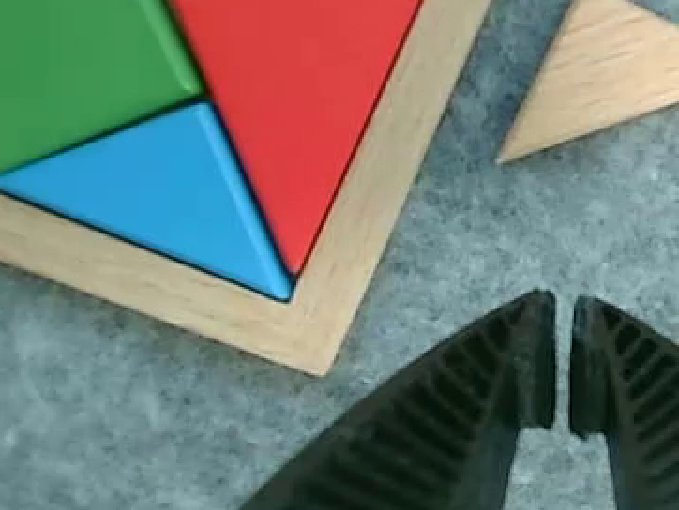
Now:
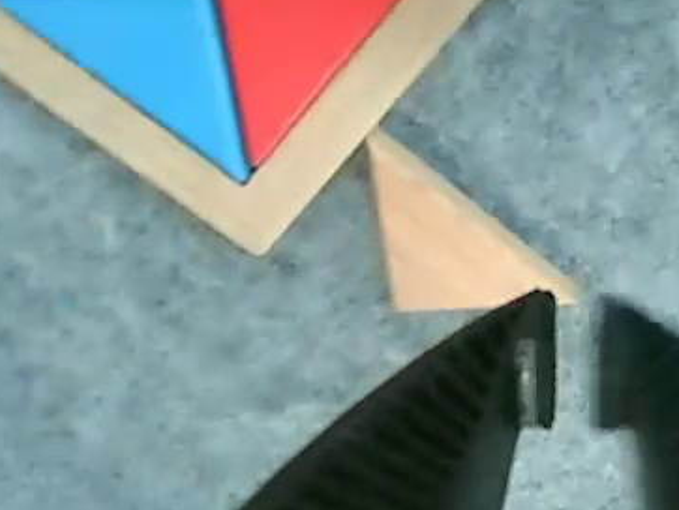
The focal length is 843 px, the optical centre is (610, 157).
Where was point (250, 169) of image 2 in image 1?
[290, 284]
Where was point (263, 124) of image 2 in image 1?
[293, 234]
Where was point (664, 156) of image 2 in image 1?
out of view
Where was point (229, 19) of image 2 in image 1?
[237, 135]
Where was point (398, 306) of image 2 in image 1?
hidden
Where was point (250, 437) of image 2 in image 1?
out of view
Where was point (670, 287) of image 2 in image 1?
out of view
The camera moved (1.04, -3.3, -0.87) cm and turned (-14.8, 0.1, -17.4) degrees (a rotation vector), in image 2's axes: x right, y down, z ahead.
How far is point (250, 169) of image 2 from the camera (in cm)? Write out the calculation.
In image 1: (290, 284)
Lens distortion: small
Without the rotation = (290, 284) rotated by (14.8, -0.1, 17.4) degrees = (295, -35)
Shift in y = -35 - 169 = -204 px
Pixels from centre = -35 - 157 = -192 px
Depth = (focal length * move down - pixels from centre * move ahead) / shift = (843 * (-3.3) - (-192) * (-0.87)) / (-204) = (-2781.9 - 167.04) / (-204) = -2948.94 / (-204) = 14.5 cm
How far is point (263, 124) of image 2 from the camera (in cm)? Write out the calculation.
In image 1: (293, 234)
Lens distortion: small
Without the rotation = (293, 234) rotated by (14.8, -0.1, 17.4) degrees = (308, -84)
Shift in y = -84 - 124 = -208 px
Pixels from centre = -84 - 157 = -241 px
Depth = (focal length * move down - pixels from centre * move ahead) / shift = (843 * (-3.3) - (-241) * (-0.87)) / (-208) = (-2781.9 - 209.67) / (-208) = -2991.57 / (-208) = 14.4 cm
